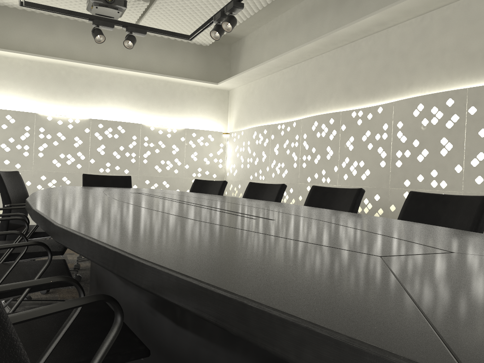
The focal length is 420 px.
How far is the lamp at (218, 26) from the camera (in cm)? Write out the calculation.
Edge pixels: (222, 8), (216, 40)
Physical size: about 26.1 cm
Size in pixels = sqrt((222 - 216)^2 + (40 - 8)^2) = 33 px
Depth = focal length * physical size / size in pixels = 420 * 26.1 / 33 = 332.2 cm
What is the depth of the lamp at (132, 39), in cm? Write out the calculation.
Edge pixels: (134, 26), (129, 49)
Physical size: about 20.3 cm
Size in pixels = sqrt((134 - 129)^2 + (49 - 26)^2) = 24 px
Depth = focal length * physical size / size in pixels = 420 * 20.3 / 24 = 355.2 cm
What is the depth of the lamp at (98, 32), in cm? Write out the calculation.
Edge pixels: (99, 20), (99, 43)
Physical size: about 20.3 cm
Size in pixels = 43 - 20 = 23 px
Depth = focal length * physical size / size in pixels = 420 * 20.3 / 23 = 370.7 cm
